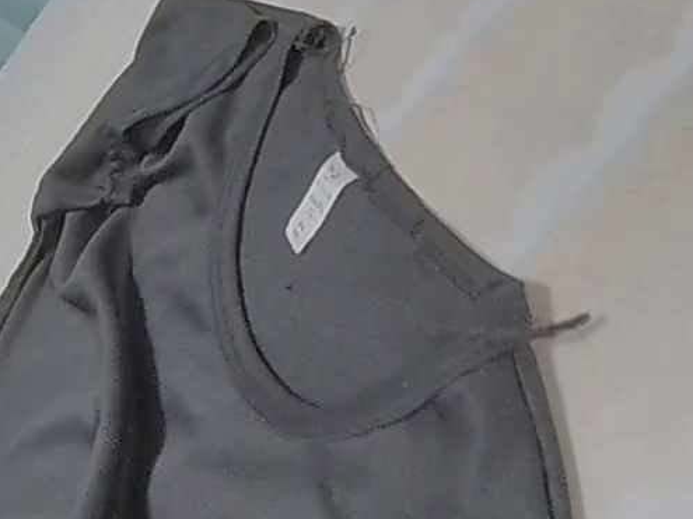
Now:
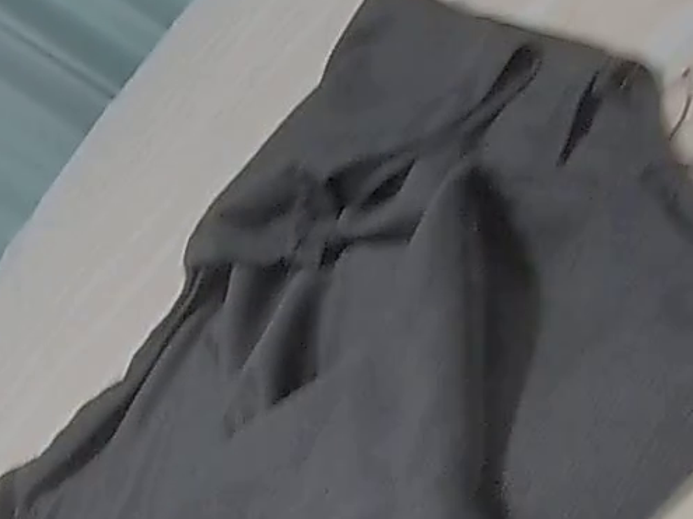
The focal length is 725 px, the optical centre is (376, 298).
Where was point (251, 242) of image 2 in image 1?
[78, 191]
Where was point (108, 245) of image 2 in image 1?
out of view
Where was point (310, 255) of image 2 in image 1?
[123, 195]
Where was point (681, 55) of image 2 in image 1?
[355, 19]
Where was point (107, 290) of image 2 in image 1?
out of view
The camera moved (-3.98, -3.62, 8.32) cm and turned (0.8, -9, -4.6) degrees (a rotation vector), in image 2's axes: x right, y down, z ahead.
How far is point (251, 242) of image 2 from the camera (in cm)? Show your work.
In image 1: (78, 191)
Lens distortion: too large to triangulate
Estimated depth ≈ 28.4 cm
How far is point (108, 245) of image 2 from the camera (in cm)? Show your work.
In image 1: out of view, so can't triangulate
Estimated depth ≈ 60.7 cm
